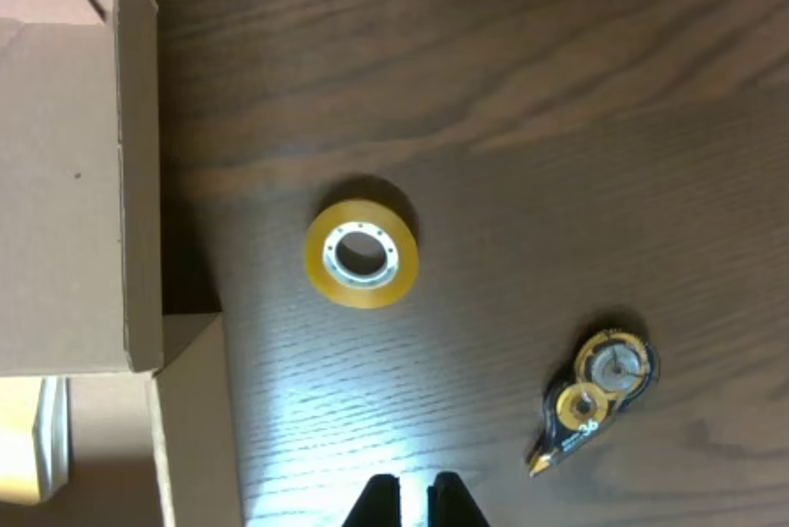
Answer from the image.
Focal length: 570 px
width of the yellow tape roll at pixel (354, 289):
2.1 in
